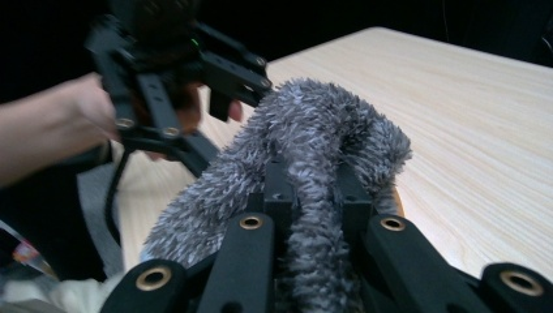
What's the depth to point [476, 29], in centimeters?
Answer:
124.0 centimeters
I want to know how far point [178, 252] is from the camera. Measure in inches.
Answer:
3.1 inches
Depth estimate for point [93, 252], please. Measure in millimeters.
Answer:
442 millimeters
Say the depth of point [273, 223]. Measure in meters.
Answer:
0.067 meters
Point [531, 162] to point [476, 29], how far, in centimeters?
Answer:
128.2 centimeters
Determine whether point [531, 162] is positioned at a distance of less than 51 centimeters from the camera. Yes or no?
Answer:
yes
